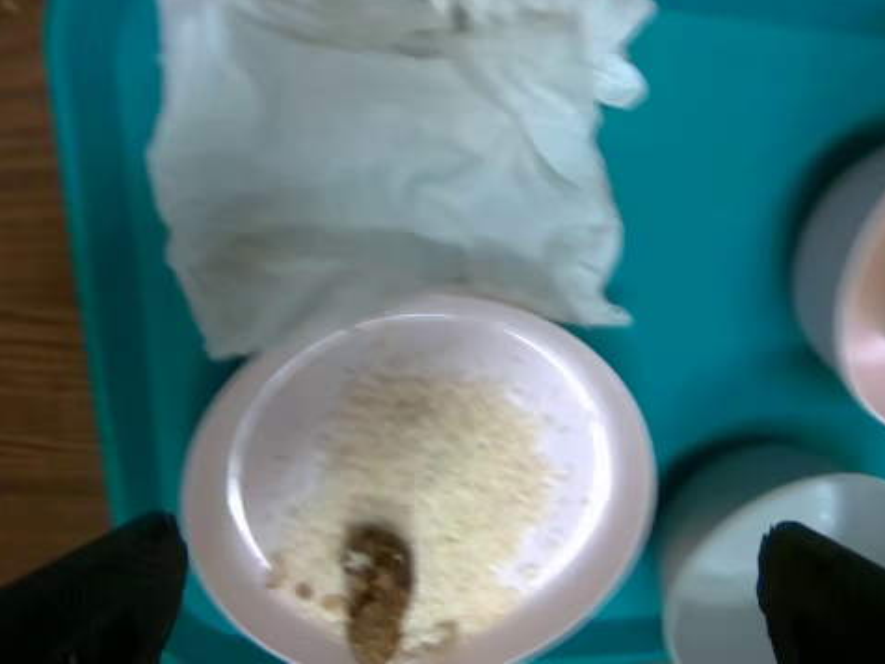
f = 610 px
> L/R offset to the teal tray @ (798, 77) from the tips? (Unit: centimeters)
right: 12.0 centimeters
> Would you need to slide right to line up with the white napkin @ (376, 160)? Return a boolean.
false
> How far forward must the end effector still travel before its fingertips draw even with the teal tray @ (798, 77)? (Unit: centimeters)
around 17.0 centimeters
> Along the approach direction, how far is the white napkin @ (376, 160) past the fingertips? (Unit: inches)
around 4.9 inches
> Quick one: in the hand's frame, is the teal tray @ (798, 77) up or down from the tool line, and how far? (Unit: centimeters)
up: 5.9 centimeters
